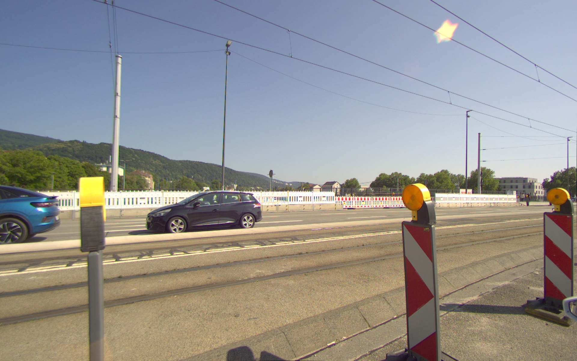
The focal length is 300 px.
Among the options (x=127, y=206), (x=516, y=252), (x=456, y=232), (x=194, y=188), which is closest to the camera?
(x=516, y=252)

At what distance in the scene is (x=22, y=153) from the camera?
58.0 metres

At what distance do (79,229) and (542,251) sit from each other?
1310 centimetres

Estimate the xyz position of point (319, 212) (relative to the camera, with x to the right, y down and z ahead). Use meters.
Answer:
(1.81, 1.81, 18.82)

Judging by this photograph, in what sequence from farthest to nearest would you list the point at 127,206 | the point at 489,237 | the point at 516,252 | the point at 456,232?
the point at 127,206
the point at 456,232
the point at 489,237
the point at 516,252

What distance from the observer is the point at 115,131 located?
19.0m

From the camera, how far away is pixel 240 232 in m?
8.70

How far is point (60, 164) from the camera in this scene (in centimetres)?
7831

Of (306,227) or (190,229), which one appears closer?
(190,229)

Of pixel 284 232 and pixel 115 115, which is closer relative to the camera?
pixel 284 232

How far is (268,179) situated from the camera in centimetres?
2451

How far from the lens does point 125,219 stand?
1428 centimetres

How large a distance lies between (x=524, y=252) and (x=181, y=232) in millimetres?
8587

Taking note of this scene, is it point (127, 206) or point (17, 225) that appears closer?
point (17, 225)

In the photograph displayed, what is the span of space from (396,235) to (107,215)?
15365 mm

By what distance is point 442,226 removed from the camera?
1001 centimetres

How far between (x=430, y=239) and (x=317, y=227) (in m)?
3.65

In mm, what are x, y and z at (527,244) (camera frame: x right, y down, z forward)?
(5580, 1398, 6967)

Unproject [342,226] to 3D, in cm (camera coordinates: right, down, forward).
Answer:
(181, 146, 1032)

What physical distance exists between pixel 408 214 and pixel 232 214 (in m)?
9.35

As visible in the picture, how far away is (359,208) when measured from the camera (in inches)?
906

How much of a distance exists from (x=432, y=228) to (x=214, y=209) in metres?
7.44

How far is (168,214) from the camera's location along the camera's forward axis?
9.93 m
